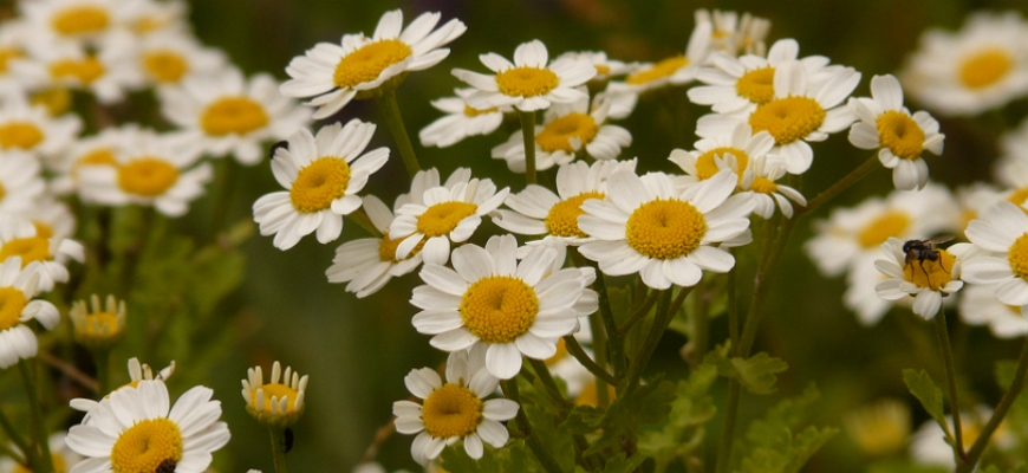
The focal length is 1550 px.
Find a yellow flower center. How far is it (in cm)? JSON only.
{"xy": [499, 309], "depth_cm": 16.6}
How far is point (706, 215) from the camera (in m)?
0.17
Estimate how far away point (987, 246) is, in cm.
17.2
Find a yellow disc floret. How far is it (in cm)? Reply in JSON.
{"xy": [665, 228], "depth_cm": 16.8}
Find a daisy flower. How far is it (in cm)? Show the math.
Pixel: (369, 62)
Edges: (284, 92), (463, 24)
Apparent span = √((463 - 284)² + (92 - 24)²) = 191 px
Actual span ≈ 2.4 cm
Distance = focal length · actual span / apparent span = 1550 · 2.4 / 191 = 19.5 cm
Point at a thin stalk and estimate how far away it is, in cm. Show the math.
Pixel: (950, 381)
Edges: (939, 309), (962, 461)
Apparent span = √((962 - 939)² + (461 - 309)²) = 154 px
Actual span ≈ 1.8 cm
Distance = focal length · actual span / apparent span = 1550 · 1.8 / 154 = 18.1 cm
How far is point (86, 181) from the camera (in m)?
0.26
